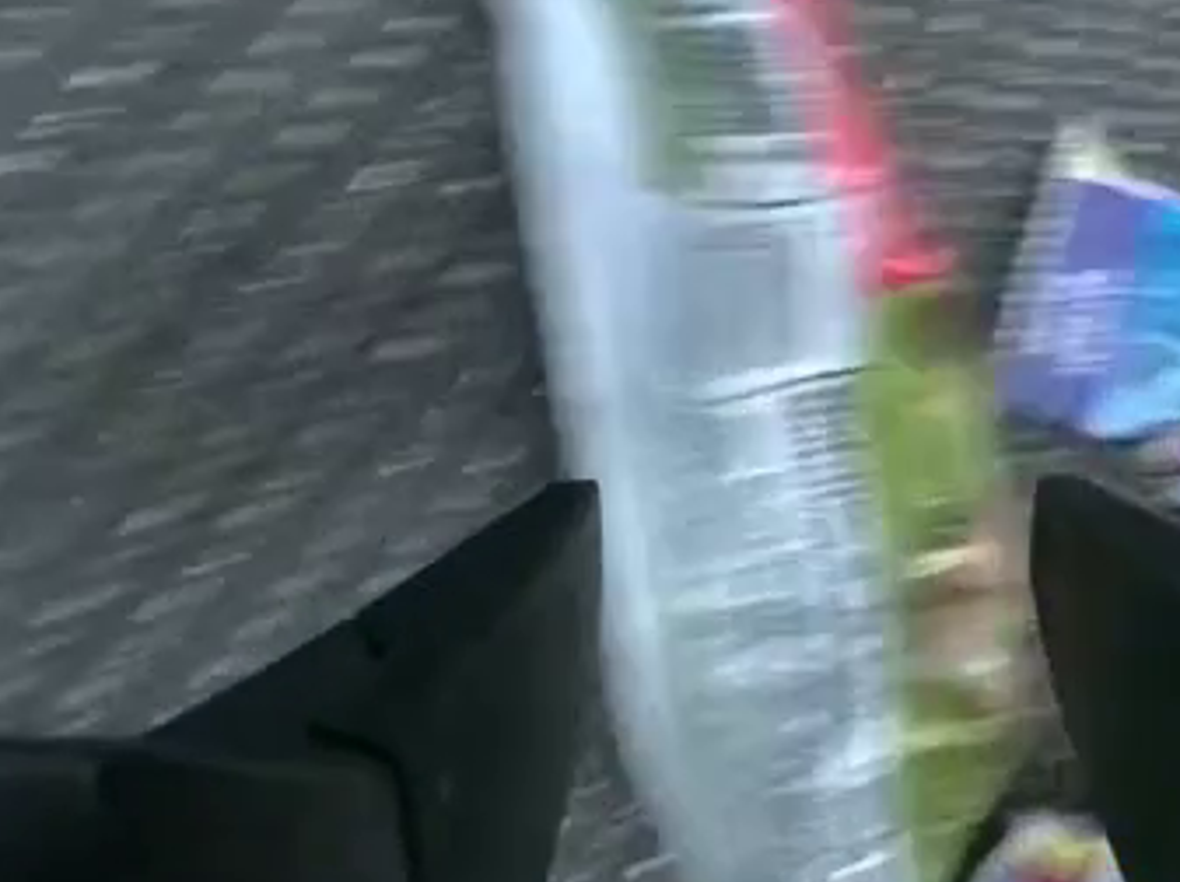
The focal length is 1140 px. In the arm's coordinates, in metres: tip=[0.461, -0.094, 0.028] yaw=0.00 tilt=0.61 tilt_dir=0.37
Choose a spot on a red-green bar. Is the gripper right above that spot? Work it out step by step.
Red-green bar: at (733, 362)
Spot straight below the gripper: (827, 534)
Error right in the image ≈ -0.009 m
Error up in the image ≈ 0.018 m
Image right, in the arm's axes = (cos(yaw), sin(yaw)) = (cos(0.00), sin(0.00)) = (1.000, 0.000)
Image up, in the arm's axes = (-sin(yaw), cos(yaw)) = (0.000, 1.000)
Move = error right · image right + error up · image up = -0.009 · (1.000, 0.000) + 0.018 · (0.000, 1.000) = (-0.009, 0.018) m
Target = tip + move = (0.461, -0.094) + (-0.009, 0.018) = (0.452, -0.076) m
Length of the move = √((-0.009)² + 0.018²) = 0.02012 m
Lined up (within 0.02 m)? 0.02012 ≥ 0.02, so no
